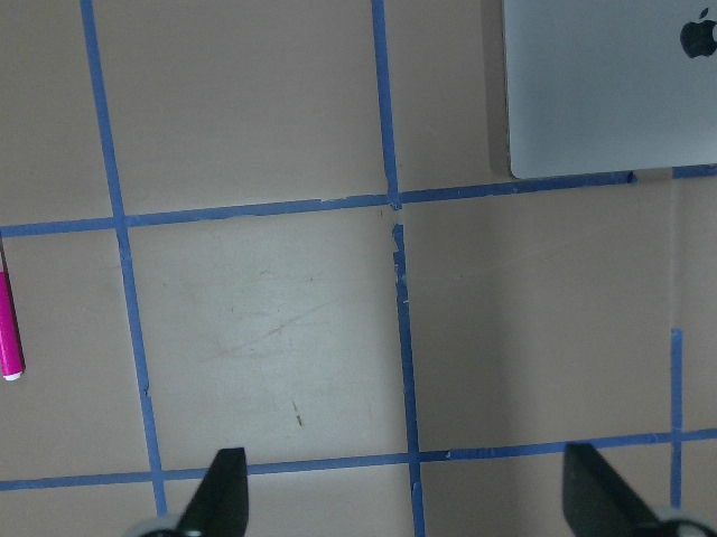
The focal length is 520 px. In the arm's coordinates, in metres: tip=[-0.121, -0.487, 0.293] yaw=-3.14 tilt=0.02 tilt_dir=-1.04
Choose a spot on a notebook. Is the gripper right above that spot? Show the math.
Notebook: at (606, 90)
Spot straight below the gripper: (380, 300)
Error right in the image ≈ 0.187 m
Error up in the image ≈ 0.174 m
Image right, in the arm's axes = (cos(yaw), sin(yaw)) = (cos(-3.14), sin(-3.14)) = (-1.000, -0.002)
Image up, in the arm's axes = (-sin(yaw), cos(yaw)) = (0.002, -1.000)
Move = error right × image right + error up × image up = 0.187 × (-1.000, -0.002) + 0.174 × (0.002, -1.000) = (-0.187, -0.174) m
New position = tip + move = (-0.121, -0.487) + (-0.187, -0.174) = (-0.308, -0.661) m
Length of the move = √((-0.187)² + (-0.174)²) = 0.255 m
Lined up (within 0.02 m)? 0.255 ≥ 0.02, so no
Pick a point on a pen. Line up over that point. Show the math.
Pen: at (5, 324)
Spot straight below the gripper: (380, 300)
Error right in the image ≈ -0.335 m
Error up in the image ≈ -0.014 m
Image right, in the arm's axes = (cos(yaw), sin(yaw)) = (cos(-3.14), sin(-3.14)) = (-1.000, -0.002)
Image up, in the arm's axes = (-sin(yaw), cos(yaw)) = (0.002, -1.000)
Move = error right × image right + error up × image up = -0.335 × (-1.000, -0.002) + (-0.014) × (0.002, -1.000) = (0.335, 0.015) m
New position = tip + move = (-0.121, -0.487) + (0.335, 0.015) = (0.214, -0.472) m
Length of the move = √(0.335² + 0.015²) = 0.335 m
Lined up already (within 0.02 m)? 0.335 ≥ 0.02, so no
